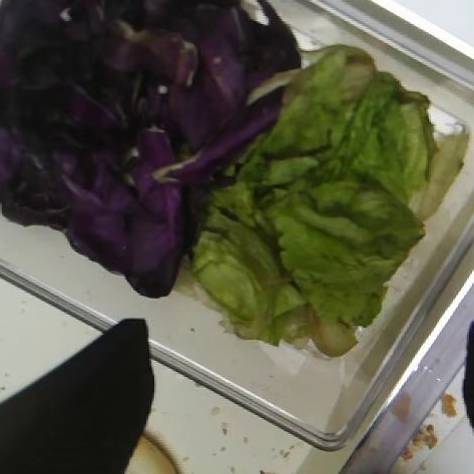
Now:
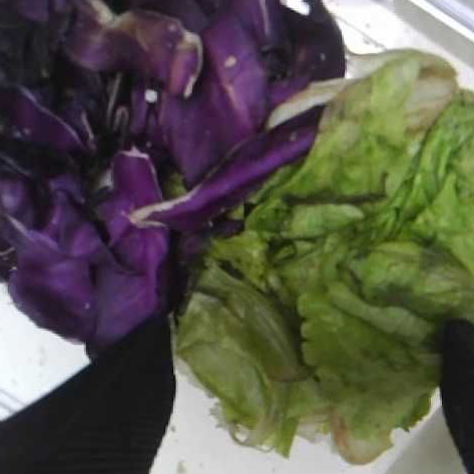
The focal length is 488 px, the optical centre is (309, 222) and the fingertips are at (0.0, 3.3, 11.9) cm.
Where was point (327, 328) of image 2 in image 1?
[296, 239]
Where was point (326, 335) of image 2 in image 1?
[296, 245]
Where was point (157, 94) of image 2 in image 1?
[167, 88]
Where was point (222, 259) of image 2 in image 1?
[222, 206]
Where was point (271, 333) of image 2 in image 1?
[259, 255]
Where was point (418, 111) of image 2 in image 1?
[350, 88]
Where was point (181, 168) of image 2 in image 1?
[188, 139]
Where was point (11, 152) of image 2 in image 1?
[67, 132]
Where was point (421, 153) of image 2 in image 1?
[354, 116]
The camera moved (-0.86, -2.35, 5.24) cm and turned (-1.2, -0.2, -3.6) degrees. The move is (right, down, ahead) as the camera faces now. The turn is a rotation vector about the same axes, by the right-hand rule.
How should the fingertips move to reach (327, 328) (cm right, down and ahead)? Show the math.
Match in image 1: (296, 239)
Lens distortion: small
With the camera's turn undone = (296, 239) rotated by (1.2, 0.2, 3.6) degrees = (297, 228)
Parallax in y = 228 − 328 = -100 px
Pixels from centre = 228 − 222 = 6 px
Depth = (focal length × move down − pixels from centre × move ahead) ÷ parallax = (488 × (-2.35) − 6 × 5.24) ÷ (-100) = (-1146.8 − 31.44) ÷ (-100) = -1178.24 ÷ (-100) = 11.8 cm
Right of the camera = (x − centre x) × depth ÷ focal length = (327 − 309) × 11.8 ÷ 488 = 0.4 cm
Down from the camera = (y − centre y) × depth ÷ focal length = (328 − 222) × 11.8 ÷ 488 = 2.6 cm
From the fingertips = (right, down, depth) − fingertips = (0.4, 2.6, 11.8) − (0.0, 3.3, 11.9) = (0.4, -0.7, -0.1) cm
Would the fingertips close on that exact spot? yes
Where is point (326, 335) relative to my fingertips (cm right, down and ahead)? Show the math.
Match in image 1: (296, 245)
Lens distortion: small
With the camera's turn undone = (296, 245) rotated by (1.2, 0.2, 3.6) degrees = (297, 234)
Parallax in y = 234 − 335 = -101 px
Pixels from centre = 234 − 222 = 12 px
Depth = (focal length × move down − pixels from centre × move ahead) ÷ parallax = (488 × (-2.35) − 12 × 5.24) ÷ (-101) = (-1146.8 − 62.88) ÷ (-101) = -1209.68 ÷ (-101) = 12.0 cm
Right of the camera = (x − centre x) × depth ÷ focal length = (326 − 309) × 12.0 ÷ 488 = 0.4 cm
Down from the camera = (y − centre y) × depth ÷ focal length = (335 − 222) × 12.0 ÷ 488 = 2.8 cm
From the fingertips = (right, down, depth) − fingertips = (0.4, 2.8, 12.0) − (0.0, 3.3, 11.9) = (0.4, -0.5, 0.1) cm
Would the fingertips close on that exact spot? yes
